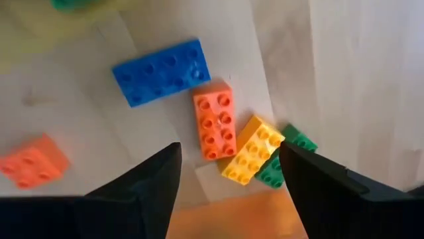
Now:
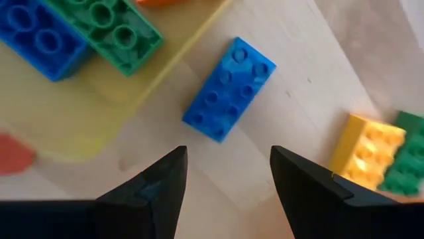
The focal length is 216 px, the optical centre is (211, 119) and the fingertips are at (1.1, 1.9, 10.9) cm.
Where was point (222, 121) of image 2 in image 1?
[146, 90]
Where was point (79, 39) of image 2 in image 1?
out of view
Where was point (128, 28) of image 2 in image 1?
out of view
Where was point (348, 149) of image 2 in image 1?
[243, 140]
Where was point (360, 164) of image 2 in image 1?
[246, 154]
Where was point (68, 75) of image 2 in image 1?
out of view
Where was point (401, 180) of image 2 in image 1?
[272, 174]
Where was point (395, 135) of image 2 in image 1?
[276, 139]
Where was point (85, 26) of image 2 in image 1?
out of view
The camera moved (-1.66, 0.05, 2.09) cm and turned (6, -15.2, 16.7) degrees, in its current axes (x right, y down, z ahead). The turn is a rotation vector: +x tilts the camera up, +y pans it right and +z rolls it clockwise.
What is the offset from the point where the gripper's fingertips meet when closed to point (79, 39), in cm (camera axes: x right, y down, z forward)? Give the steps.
In image 1: out of view, so can't triangulate
Depth ≈ 11.9 cm
Right of the camera ≈ -7.4 cm
Down from the camera ≈ -4.5 cm
Offset = (right, down, depth) − fingertips = (-7.4, -4.5, 11.9) − (1.1, 1.9, 10.9) = (-8.5, -6.4, 1.0) cm
Between the fingers? no
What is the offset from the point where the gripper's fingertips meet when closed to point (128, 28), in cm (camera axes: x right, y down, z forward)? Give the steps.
In image 1: out of view, so can't triangulate
Depth ≈ 11.8 cm
Right of the camera = (x − centre x) × depth / focal length = (128 − 211) × 11.8 / 216 = -4.5 cm
Down from the camera = (y − centre y) × depth / focal length = (28 − 119) × 11.8 / 216 = -5.0 cm
Offset = (right, down, depth) − fingertips = (-4.5, -5.0, 11.8) − (1.1, 1.9, 10.9) = (-5.6, -6.9, 0.9) cm
Between the fingers? no
